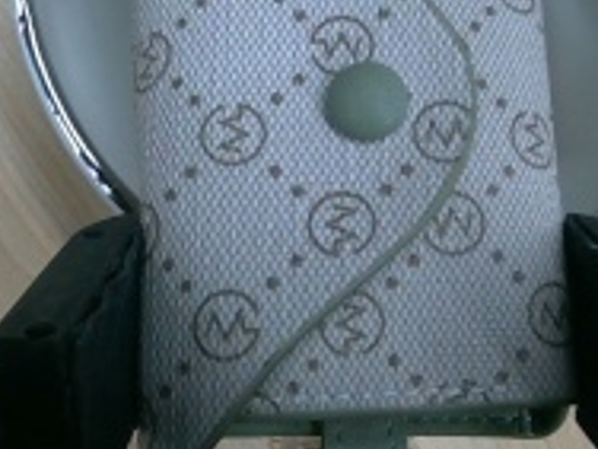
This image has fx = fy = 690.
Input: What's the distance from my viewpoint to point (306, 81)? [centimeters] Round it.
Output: 9 cm
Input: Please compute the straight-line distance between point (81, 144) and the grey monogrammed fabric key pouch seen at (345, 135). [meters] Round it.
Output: 0.06 m
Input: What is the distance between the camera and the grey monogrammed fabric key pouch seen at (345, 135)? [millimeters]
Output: 84 mm
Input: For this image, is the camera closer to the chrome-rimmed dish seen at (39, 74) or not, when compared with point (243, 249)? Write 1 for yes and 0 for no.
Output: 0
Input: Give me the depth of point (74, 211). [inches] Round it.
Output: 8 in
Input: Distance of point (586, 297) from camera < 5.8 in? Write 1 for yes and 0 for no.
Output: 1
